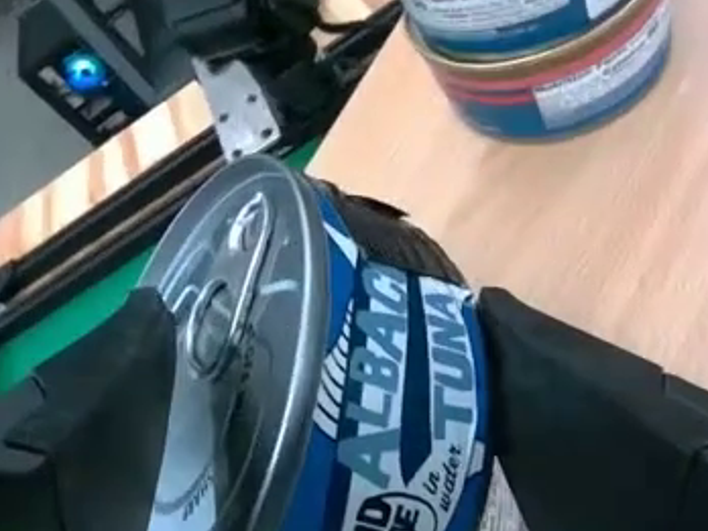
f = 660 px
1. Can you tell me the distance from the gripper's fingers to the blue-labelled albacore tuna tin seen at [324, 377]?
Around 2.7 cm.
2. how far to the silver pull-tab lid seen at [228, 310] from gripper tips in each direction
Left by 1.5 cm, up by 0.5 cm and back by 0.5 cm.
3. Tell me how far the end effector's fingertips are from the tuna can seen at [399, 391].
Around 2.4 cm.
